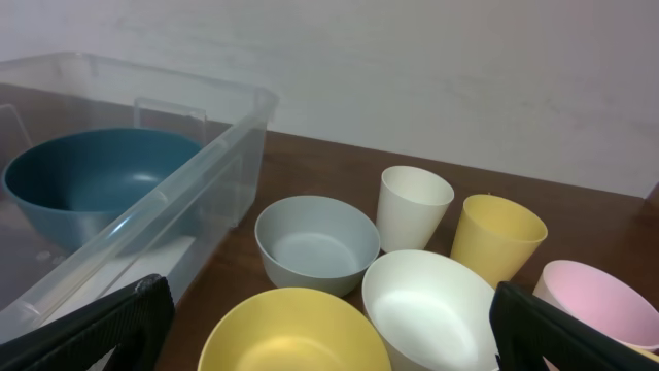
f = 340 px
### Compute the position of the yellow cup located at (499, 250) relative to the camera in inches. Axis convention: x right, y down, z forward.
6.1, 2.4, 11.7

